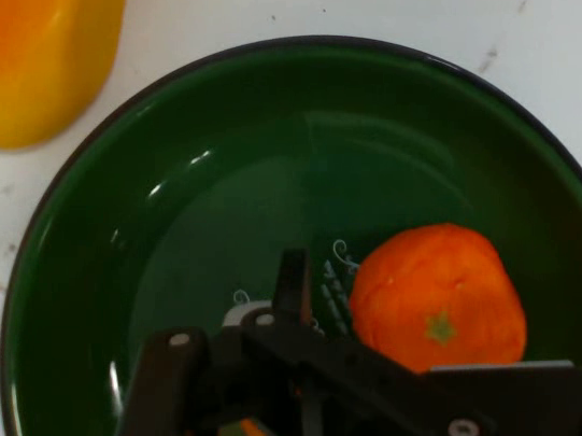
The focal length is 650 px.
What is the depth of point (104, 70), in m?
0.257
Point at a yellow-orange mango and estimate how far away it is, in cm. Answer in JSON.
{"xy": [53, 27], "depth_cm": 22.4}
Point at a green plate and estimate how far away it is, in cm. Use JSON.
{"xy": [162, 156], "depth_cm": 24.5}
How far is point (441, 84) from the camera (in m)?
0.224
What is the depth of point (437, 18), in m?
0.256
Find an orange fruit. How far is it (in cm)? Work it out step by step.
Pixel: (440, 297)
Edge pixels: (349, 306), (514, 289)
Apparent size = sqrt((514 - 349)**2 + (306 - 289)**2) = 166 px
Physical size ~ 5.6 cm
Depth = focal length * physical size / apparent size = 650 * 5.6 / 166 = 21.9 cm
